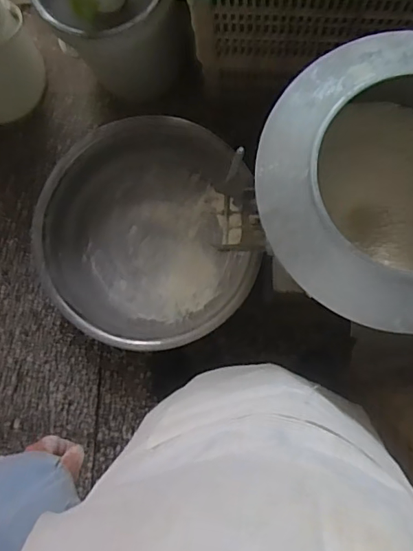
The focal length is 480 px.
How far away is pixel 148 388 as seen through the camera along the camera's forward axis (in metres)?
1.295

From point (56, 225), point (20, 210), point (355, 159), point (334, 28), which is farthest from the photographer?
point (20, 210)

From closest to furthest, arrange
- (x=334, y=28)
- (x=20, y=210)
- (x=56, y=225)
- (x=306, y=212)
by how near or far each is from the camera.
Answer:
1. (x=306, y=212)
2. (x=334, y=28)
3. (x=56, y=225)
4. (x=20, y=210)

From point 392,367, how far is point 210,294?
48.2 centimetres

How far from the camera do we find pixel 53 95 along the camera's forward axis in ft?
4.288

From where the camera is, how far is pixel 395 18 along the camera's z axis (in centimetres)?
80.1

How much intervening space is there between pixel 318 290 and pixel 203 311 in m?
0.698

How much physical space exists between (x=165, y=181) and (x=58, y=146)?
320 millimetres

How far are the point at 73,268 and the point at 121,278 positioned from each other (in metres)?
0.128

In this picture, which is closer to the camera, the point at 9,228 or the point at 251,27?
the point at 251,27

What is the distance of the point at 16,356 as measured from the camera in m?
1.334

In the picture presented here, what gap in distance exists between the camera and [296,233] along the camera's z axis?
554 mm

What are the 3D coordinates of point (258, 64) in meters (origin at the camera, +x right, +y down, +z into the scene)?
(0.113, -0.456, 1.024)

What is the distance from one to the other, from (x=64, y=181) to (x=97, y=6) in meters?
0.415

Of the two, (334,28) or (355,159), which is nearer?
(355,159)

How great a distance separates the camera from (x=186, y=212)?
1308 mm

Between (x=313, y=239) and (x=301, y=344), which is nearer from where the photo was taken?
(x=313, y=239)

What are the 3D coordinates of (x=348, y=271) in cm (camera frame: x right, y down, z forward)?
(16.3, -0.5, 55.9)

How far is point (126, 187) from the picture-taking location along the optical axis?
128.0 centimetres

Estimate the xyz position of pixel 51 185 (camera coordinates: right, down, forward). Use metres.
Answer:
(-0.382, -0.223, 1.188)

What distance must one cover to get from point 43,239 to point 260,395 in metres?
0.842

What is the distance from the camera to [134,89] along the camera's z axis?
4.204 ft

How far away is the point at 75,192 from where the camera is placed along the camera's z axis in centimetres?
122.6
